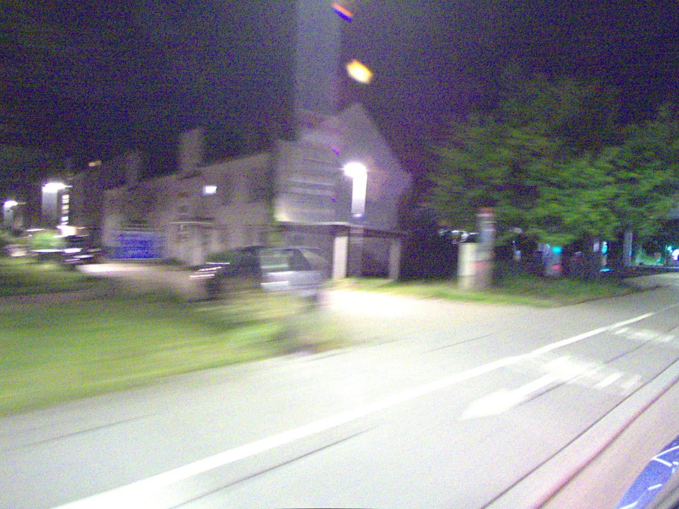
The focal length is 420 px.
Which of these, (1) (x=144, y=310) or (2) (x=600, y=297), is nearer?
(1) (x=144, y=310)

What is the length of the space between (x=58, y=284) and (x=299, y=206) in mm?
10569

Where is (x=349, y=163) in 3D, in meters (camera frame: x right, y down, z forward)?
(0.49, -4.69, 22.53)

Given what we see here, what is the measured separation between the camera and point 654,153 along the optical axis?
12.9 metres

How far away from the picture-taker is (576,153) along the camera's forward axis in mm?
13963

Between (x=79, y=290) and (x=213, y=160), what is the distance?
1295cm

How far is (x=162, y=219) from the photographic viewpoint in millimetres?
29977

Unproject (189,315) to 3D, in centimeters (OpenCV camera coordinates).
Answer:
(-262, 102, 728)

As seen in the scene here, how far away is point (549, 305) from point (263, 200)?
14244mm

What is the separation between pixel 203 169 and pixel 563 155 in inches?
758

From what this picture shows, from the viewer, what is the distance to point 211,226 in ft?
80.4

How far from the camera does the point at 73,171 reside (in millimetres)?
51395

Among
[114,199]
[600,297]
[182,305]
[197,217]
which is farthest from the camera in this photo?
[114,199]

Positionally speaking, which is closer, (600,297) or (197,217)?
(600,297)

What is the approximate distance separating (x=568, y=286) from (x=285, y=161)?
12.7 meters

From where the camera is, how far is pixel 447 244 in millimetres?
27727

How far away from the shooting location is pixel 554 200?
508 inches

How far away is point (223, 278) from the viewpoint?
957cm

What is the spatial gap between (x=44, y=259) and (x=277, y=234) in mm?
12801

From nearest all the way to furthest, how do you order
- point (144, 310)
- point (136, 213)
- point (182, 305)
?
point (144, 310) → point (182, 305) → point (136, 213)

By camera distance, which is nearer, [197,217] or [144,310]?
[144,310]

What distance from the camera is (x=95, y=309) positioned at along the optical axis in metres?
8.05

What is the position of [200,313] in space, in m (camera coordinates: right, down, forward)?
(-2.53, 1.03, 7.60)
